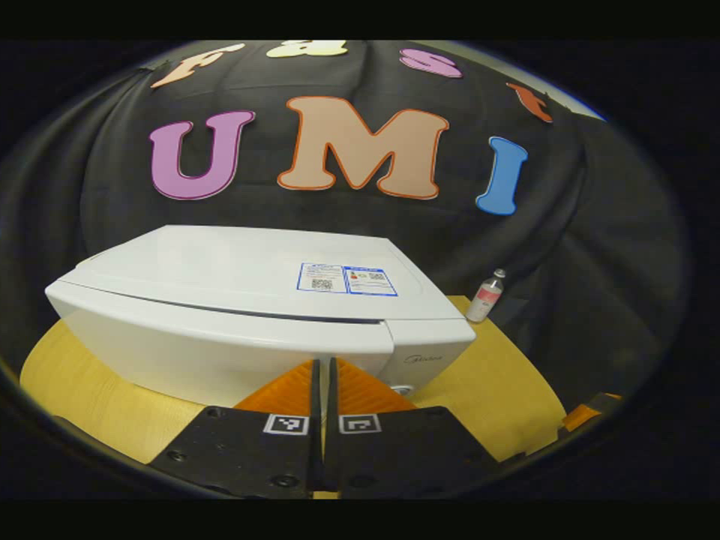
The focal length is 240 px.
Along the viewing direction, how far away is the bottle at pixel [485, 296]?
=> 55.7 cm
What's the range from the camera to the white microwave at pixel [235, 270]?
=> 19.3 cm
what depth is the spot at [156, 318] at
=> 11.2 cm
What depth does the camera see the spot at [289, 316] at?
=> 15.0 cm
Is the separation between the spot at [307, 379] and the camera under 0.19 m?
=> yes
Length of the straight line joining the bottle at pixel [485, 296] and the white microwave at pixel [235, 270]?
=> 57.4 cm
